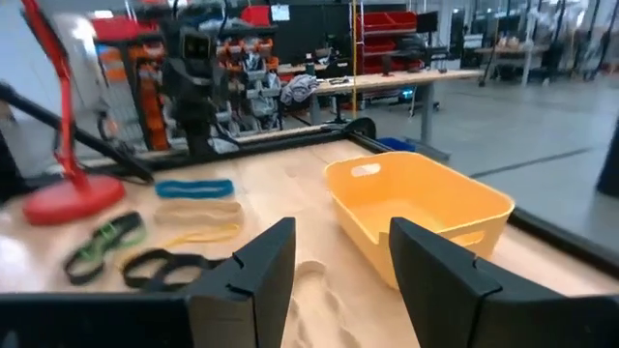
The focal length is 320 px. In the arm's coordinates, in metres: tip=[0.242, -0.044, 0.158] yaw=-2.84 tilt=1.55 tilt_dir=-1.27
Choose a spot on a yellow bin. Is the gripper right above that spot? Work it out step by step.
Yellow bin: pixel (388, 185)
Going straight down, the gripper lands: below the image
Offset right in the image ≈ 0.094 m
Offset up in the image ≈ 0.333 m
Image right, in the arm's axes = (cos(yaw), sin(yaw)) = (cos(-2.84), sin(-2.84)) = (-0.955, -0.297)
Image up, in the arm's axes = (-sin(yaw), cos(yaw)) = (0.297, -0.955)
Move = offset right * image right + offset up * image up = 0.094 * (-0.955, -0.297) + 0.333 * (0.297, -0.955) = (0.009, -0.346) m
Goal = tip + move = (0.242, -0.044) + (0.009, -0.346) = (0.251, -0.390) m
Length of the move = sqrt(0.009^2 + (-0.346)^2) = 0.346 m
Lined up (within 0.02 m)? 0.346 >= 0.02, so no
